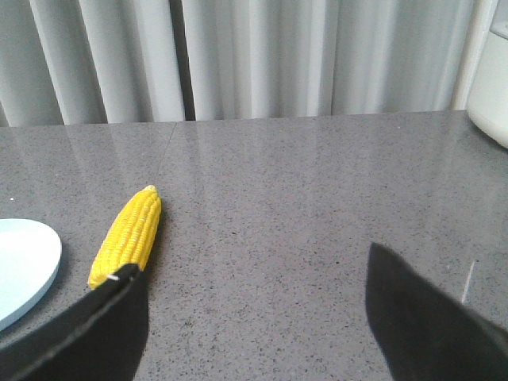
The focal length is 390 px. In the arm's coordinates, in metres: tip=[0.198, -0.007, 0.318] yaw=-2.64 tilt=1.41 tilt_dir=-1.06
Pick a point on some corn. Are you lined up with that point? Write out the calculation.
Corn: at (128, 242)
Where the gripper would land, going straight down: below the image
Offset right in the image ≈ -0.140 m
Offset up in the image ≈ 0.224 m
Image right, in the arm's axes = (cos(yaw), sin(yaw)) = (cos(-2.64), sin(-2.64)) = (-0.877, -0.481)
Image up, in the arm's axes = (-sin(yaw), cos(yaw)) = (0.481, -0.877)
Move = offset right * image right + offset up * image up = -0.140 * (-0.877, -0.481) + 0.224 * (0.481, -0.877) = (0.231, -0.129) m
New position = tip + move = (0.198, -0.007) + (0.231, -0.129) = (0.429, -0.136) m
Distance to move = sqrt(0.231^2 + (-0.129)^2) = 0.265 m
Lined up (within 0.02 m)? 0.265 >= 0.02, so no
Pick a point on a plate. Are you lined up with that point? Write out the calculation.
Plate: at (30, 245)
Where the gripper would land, going straight down: below the image
Offset right in the image ≈ -0.273 m
Offset up in the image ≈ 0.271 m
Image right, in the arm's axes = (cos(yaw), sin(yaw)) = (cos(-2.64), sin(-2.64)) = (-0.877, -0.481)
Image up, in the arm's axes = (-sin(yaw), cos(yaw)) = (0.481, -0.877)
Move = offset right * image right + offset up * image up = -0.273 * (-0.877, -0.481) + 0.271 * (0.481, -0.877) = (0.370, -0.106) m
New position = tip + move = (0.198, -0.007) + (0.370, -0.106) = (0.568, -0.113) m
Distance to move = sqrt(0.370^2 + (-0.106)^2) = 0.385 m
Lined up (within 0.02 m)? 0.385 >= 0.02, so no
